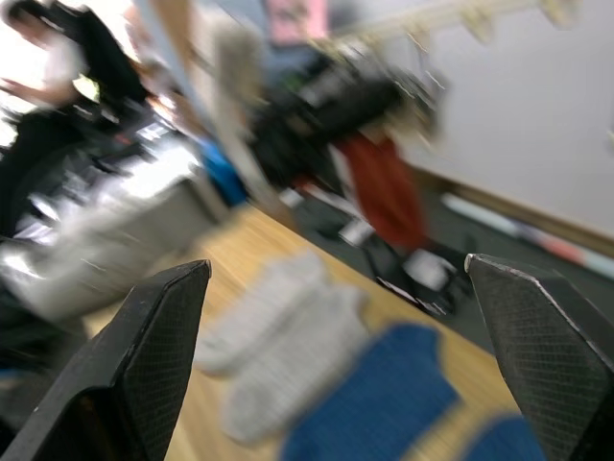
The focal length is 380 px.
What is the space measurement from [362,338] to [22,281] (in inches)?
10.73

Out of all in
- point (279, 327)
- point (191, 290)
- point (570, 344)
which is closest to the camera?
point (570, 344)

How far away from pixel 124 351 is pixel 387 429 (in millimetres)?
280

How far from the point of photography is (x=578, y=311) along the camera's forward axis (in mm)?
67

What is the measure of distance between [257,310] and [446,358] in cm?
21.2

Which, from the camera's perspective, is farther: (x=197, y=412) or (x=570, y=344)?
(x=197, y=412)

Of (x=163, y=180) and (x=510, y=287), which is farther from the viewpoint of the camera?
(x=163, y=180)

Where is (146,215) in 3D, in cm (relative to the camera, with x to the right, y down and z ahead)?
(-9.6, -0.8, 22.2)

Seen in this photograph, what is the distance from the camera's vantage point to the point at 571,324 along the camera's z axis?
65 millimetres

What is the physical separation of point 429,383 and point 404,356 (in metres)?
0.032

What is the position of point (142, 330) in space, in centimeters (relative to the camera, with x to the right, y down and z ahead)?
(-2.9, 1.8, 6.6)

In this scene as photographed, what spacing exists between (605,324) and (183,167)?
0.219 meters

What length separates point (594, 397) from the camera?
60 millimetres

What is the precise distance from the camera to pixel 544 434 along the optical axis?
0.239 feet

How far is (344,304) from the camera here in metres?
0.393

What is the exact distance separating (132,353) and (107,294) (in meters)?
0.193

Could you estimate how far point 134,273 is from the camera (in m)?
0.231

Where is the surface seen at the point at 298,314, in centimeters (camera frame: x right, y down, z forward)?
(-1.0, 9.3, 40.7)

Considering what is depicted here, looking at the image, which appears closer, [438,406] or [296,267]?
[438,406]

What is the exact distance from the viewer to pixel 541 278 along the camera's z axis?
7.6cm

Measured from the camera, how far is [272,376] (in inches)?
14.01

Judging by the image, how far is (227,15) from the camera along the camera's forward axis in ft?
0.635

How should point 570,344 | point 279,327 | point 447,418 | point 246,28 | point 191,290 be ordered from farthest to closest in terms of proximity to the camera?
1. point 279,327
2. point 447,418
3. point 246,28
4. point 191,290
5. point 570,344
